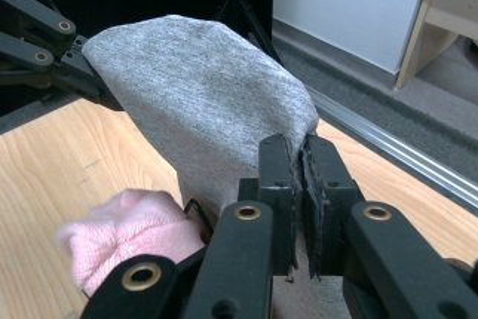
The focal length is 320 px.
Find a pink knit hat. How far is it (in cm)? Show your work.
Position in the image: (138, 226)
Edges: (71, 256), (185, 213)
Size in the image = sqrt((185 - 71)^2 + (256 - 213)^2) = 122 px
True size ≈ 5.7 cm
Depth = focal length * true size / size in the image = 320 * 5.7 / 122 = 15.0 cm
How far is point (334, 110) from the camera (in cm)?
134.0
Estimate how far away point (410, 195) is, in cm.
38.2
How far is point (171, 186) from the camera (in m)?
0.398
